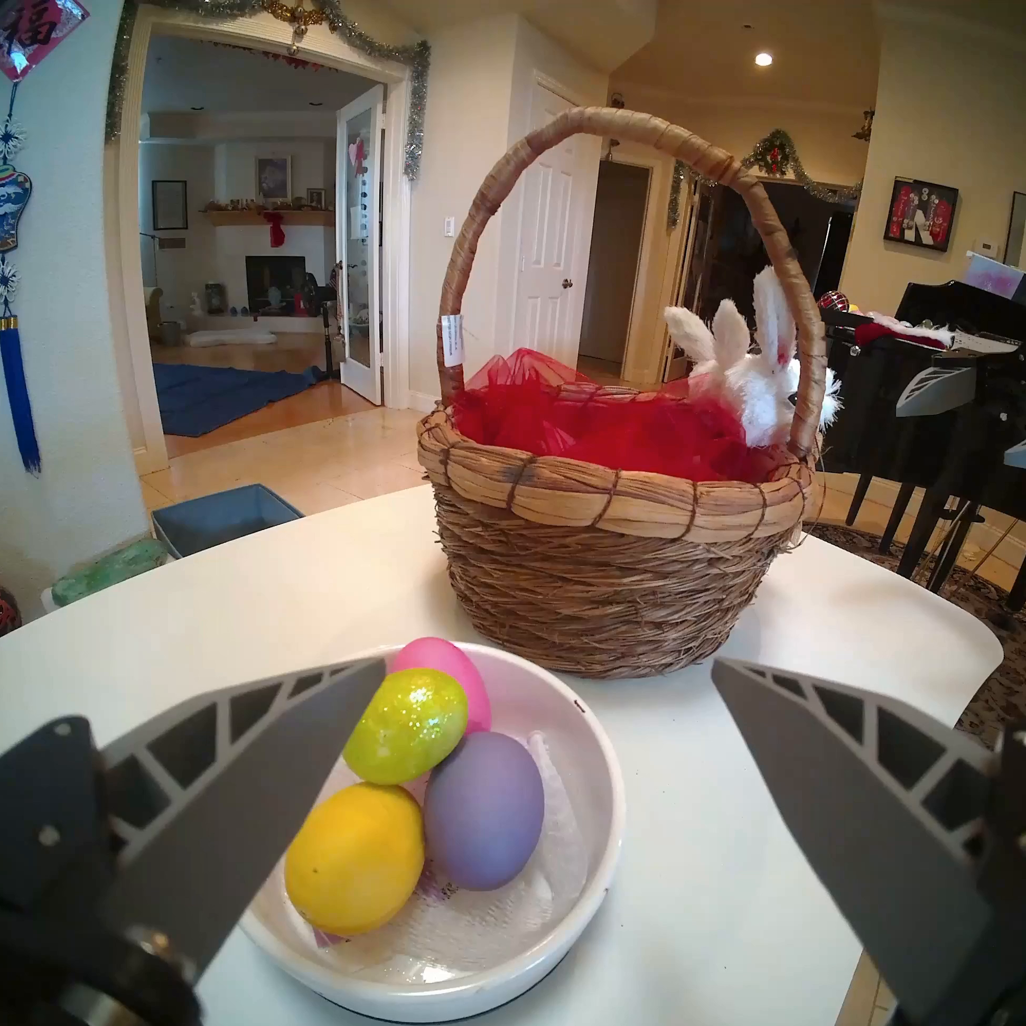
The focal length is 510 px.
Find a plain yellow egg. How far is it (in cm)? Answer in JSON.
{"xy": [358, 853], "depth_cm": 13.6}
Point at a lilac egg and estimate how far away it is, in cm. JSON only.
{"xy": [485, 795], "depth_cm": 15.8}
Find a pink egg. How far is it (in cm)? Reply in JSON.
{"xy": [428, 653], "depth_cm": 20.4}
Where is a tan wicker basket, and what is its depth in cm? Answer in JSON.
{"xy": [593, 569], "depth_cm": 24.6}
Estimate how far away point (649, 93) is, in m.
3.793
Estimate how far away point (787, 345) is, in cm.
28.2
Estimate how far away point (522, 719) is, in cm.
22.2
